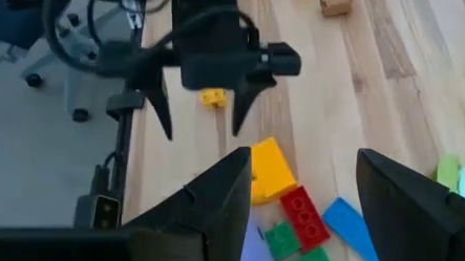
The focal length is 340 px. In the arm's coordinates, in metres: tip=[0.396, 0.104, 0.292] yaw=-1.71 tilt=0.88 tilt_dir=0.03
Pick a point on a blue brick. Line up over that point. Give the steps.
Blue brick: pixel (341, 217)
Going straight down, the gripper lands at: (337, 251)
Gap right in the image ~ 0.007 m
Gap up in the image ~ 0.033 m
Image right, in the arm's axes = (cos(yaw), sin(yaw)) = (cos(-1.71), sin(-1.71)) = (-0.139, -0.990)
Image up, in the arm's axes = (-sin(yaw), cos(yaw)) = (0.990, -0.139)
Move = gap right * image right + gap up * image up = 0.007 * (-0.139, -0.990) + 0.033 * (0.990, -0.139) = (0.032, -0.012) m
Target = tip + move = (0.396, 0.104) + (0.032, -0.012) = (0.428, 0.092) m
Length of the move = sqrt(0.032**2 + (-0.012)**2) = 0.034 m
Lined up to begin with (within 0.02 m)? 0.034 >= 0.02, so no
